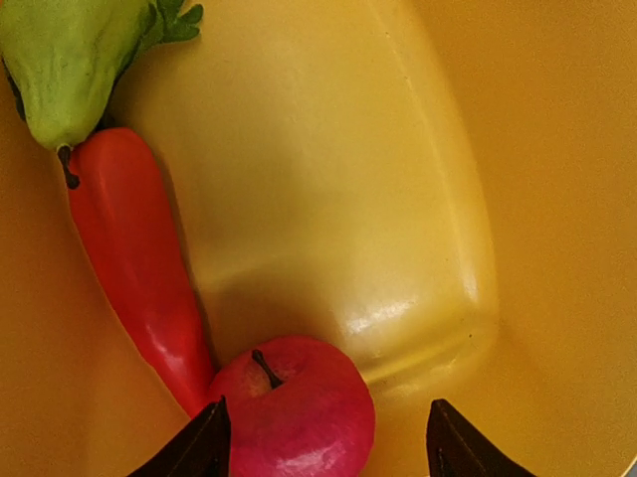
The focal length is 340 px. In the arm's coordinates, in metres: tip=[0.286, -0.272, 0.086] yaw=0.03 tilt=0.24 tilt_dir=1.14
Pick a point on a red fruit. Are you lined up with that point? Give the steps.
Red fruit: pixel (309, 426)
Spot straight below the gripper: (316, 349)
Gap right in the picture ≈ -0.005 m
Gap up in the picture ≈ -0.014 m
Picture right, in the arm's axes = (cos(yaw), sin(yaw)) = (cos(0.03), sin(0.03)) = (1.000, 0.030)
Picture up, in the arm's axes = (-sin(yaw), cos(yaw)) = (-0.030, 1.000)
Move = gap right · picture right + gap up · picture up = -0.005 · (1.000, 0.030) + (-0.014) · (-0.030, 1.000) = (-0.005, -0.014) m
Goal = tip + move = (0.286, -0.272) + (-0.005, -0.014) = (0.281, -0.286) m
Distance to move = √((-0.005)² + (-0.014)²) = 0.015 m
Lined up (within 0.02 m)? 0.015 < 0.02, so yes
